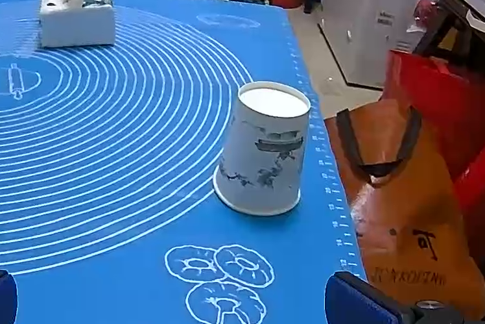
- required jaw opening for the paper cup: 0.056 meters
